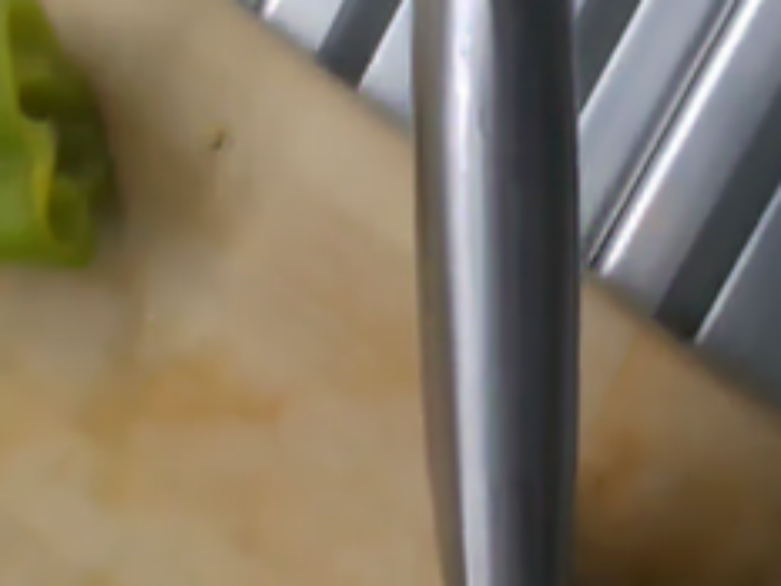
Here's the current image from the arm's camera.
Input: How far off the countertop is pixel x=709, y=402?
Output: 0.7 in
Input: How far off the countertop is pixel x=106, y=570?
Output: 0.7 in
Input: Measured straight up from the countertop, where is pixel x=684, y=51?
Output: 0.0 in
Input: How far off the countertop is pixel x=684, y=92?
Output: 0.0 in
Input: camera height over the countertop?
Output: 11.3 in
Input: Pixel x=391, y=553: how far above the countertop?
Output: 0.8 in
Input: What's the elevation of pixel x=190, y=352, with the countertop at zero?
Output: 0.8 in
